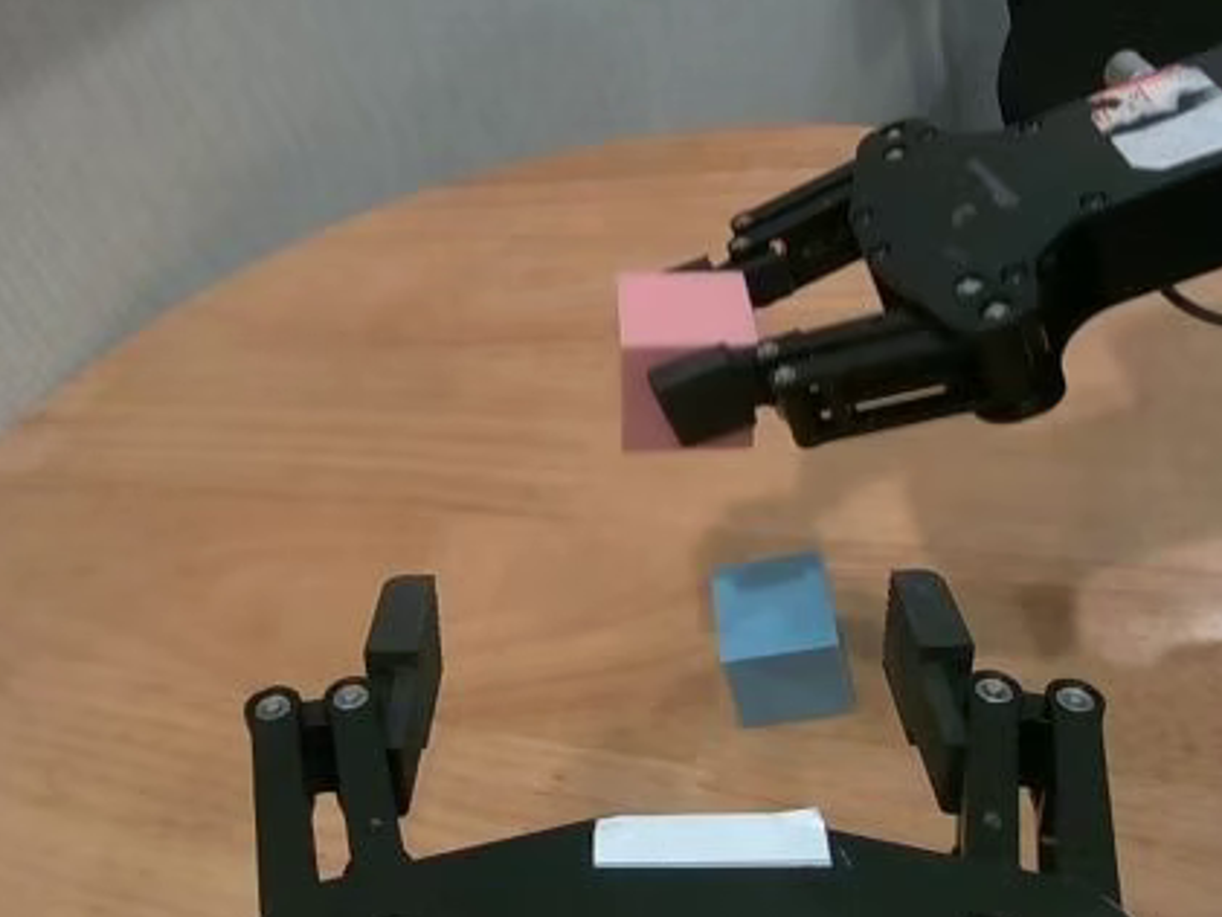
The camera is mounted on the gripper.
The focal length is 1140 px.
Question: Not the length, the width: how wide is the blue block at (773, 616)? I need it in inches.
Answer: roughly 1.1 inches

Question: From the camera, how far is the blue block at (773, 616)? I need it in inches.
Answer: roughly 11.4 inches

